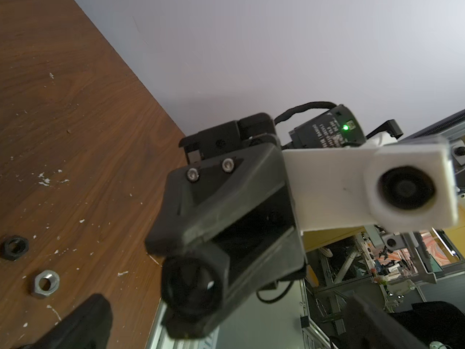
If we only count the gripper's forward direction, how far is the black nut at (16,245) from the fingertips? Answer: 0.132 m
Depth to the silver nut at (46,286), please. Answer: 0.266 m
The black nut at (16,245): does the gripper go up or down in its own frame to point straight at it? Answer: Down
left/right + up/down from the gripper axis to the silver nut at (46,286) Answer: Left: 0.194 m, down: 0.146 m
